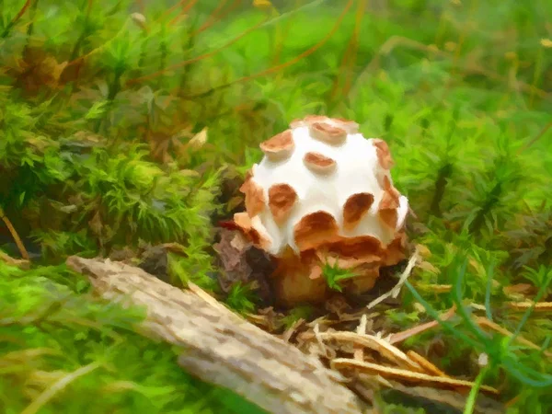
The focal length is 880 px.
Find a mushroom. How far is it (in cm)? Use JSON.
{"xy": [324, 207], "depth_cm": 24.6}
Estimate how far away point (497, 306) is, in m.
0.24
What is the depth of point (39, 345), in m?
0.19
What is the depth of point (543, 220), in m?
0.27
